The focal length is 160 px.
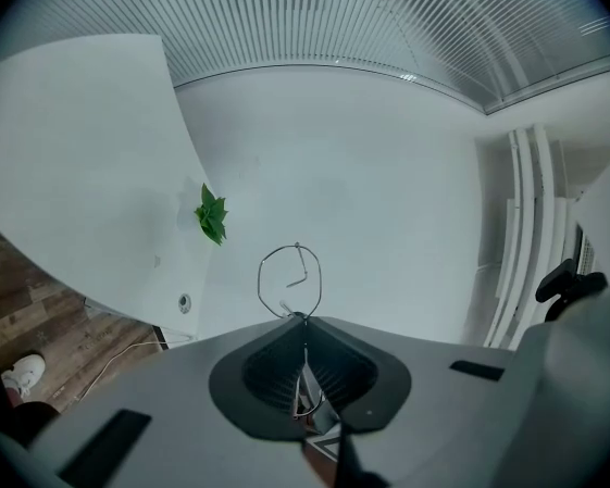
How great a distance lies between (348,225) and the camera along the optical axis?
68.8 cm

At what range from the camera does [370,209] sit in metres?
0.706

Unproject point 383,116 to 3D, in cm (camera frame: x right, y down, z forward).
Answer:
(35.2, -57.6, 57.8)

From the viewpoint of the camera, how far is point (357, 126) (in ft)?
2.024

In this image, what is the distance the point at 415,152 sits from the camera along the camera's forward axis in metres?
0.707

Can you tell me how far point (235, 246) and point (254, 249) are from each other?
0.083 m

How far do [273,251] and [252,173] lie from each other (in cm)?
39.5

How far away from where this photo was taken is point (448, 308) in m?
0.648

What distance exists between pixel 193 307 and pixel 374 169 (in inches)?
38.06

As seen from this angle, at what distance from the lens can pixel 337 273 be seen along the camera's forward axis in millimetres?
645

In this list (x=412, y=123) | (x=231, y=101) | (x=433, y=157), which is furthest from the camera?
(x=433, y=157)

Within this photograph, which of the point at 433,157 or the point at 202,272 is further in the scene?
the point at 433,157

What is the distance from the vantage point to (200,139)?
0.585 m

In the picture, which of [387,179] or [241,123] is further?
[387,179]

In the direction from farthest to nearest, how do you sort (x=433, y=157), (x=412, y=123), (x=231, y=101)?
1. (x=433, y=157)
2. (x=412, y=123)
3. (x=231, y=101)

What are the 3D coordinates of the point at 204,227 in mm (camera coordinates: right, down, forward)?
(-280, -43, 420)

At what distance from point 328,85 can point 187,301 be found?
3.055 ft

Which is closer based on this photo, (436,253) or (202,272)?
(202,272)

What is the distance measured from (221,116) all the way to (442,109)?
105.1 cm

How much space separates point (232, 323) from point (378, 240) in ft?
2.243

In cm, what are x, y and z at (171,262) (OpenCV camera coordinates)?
(-37.8, 5.6, 39.4)

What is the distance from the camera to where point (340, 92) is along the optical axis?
0.502 metres

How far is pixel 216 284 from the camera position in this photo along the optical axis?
589mm
